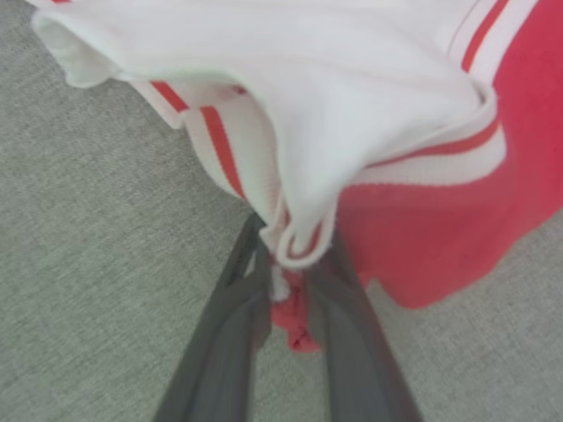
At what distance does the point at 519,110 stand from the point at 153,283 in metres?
0.127

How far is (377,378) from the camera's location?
6.2 cm

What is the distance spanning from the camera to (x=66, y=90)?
0.130m

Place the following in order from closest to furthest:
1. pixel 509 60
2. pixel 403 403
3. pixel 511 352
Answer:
1. pixel 403 403
2. pixel 509 60
3. pixel 511 352

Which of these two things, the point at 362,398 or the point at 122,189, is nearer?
the point at 362,398

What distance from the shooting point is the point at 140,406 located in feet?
0.438

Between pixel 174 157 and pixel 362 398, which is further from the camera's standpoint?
pixel 174 157

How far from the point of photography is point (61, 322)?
132 millimetres

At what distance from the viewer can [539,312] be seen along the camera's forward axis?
5.56 inches

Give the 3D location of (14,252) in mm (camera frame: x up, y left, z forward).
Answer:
(-13, 82, 131)

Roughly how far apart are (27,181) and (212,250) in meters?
0.061

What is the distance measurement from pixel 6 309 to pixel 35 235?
2.5cm

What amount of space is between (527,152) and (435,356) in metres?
0.074

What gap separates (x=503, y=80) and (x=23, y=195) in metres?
0.154

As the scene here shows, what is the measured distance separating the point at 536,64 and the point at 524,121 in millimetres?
19

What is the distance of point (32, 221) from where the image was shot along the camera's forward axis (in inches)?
5.14

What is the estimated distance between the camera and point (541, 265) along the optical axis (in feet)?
0.457

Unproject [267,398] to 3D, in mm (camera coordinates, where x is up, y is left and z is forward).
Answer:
(-61, 4, 135)

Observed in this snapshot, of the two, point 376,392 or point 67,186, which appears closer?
point 376,392

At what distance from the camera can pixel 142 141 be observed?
0.131 m

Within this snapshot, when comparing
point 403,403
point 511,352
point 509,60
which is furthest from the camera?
point 511,352

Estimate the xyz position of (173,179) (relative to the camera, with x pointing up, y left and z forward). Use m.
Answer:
(0.010, 0.033, 0.131)

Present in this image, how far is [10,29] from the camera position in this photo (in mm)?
130
